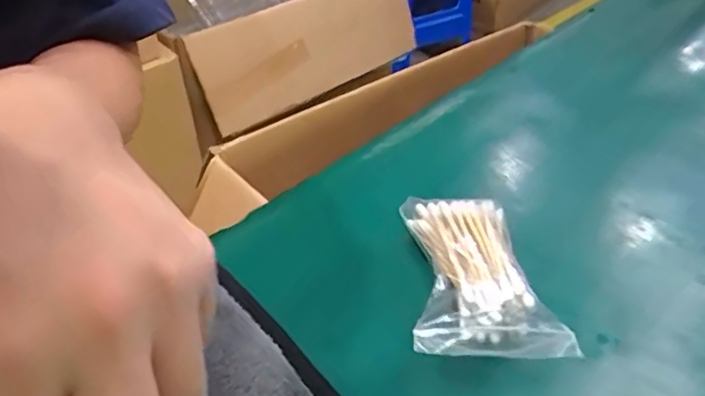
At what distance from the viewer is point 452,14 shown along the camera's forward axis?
163.4 centimetres

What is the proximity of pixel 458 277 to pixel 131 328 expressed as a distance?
0.130 meters

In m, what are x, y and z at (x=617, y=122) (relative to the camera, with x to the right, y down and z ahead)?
(0.239, -0.068, 0.504)

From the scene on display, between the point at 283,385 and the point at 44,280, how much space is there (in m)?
0.109

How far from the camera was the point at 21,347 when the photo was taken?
0.125m

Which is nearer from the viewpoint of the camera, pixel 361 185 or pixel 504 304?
pixel 504 304

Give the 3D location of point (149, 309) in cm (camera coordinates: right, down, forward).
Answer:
(-5.3, 2.9, 14.6)

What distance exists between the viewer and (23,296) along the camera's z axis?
0.130 m

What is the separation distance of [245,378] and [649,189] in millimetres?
437

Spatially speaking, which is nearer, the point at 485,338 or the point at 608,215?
the point at 485,338

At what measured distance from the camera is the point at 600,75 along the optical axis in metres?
0.533

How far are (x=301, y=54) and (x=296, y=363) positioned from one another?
0.934 meters

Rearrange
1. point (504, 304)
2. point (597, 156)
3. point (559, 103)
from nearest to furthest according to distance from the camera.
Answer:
point (504, 304) → point (597, 156) → point (559, 103)

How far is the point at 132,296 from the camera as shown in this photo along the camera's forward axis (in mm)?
142

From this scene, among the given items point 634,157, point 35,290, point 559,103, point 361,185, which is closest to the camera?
point 35,290

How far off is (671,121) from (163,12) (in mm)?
360

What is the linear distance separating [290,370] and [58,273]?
0.110m

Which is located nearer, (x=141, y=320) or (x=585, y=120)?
(x=141, y=320)

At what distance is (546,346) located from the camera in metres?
0.215

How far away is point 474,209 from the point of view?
26.8 cm

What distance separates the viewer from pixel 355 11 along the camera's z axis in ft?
3.659

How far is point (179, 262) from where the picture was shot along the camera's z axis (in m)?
0.157

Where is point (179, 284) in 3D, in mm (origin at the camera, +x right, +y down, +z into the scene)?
(-48, 24, 154)
